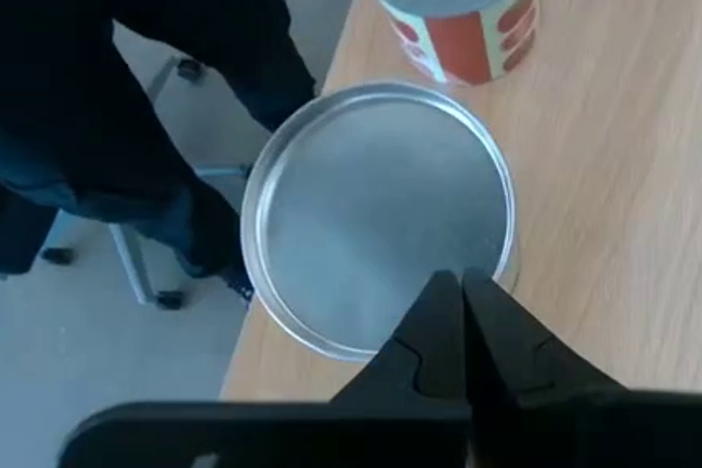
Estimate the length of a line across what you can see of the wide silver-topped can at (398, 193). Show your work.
Actual span: about 6.7 cm
Opposite edges: (255, 282), (491, 136)
Span in pixels = sqrt((491 - 255)^2 + (282 - 136)^2) = 278 px
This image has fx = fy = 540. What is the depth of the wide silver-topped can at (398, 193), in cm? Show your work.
Depth = focal length * actual span / span in pixels = 540 * 6.7 / 278 = 13.0 cm
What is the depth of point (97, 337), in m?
1.222
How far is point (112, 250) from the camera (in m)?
1.252
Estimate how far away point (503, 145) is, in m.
0.214
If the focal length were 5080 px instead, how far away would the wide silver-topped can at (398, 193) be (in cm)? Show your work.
Depth = focal length * actual span / span in pixels = 5080 * 6.7 / 278 = 122.4 cm
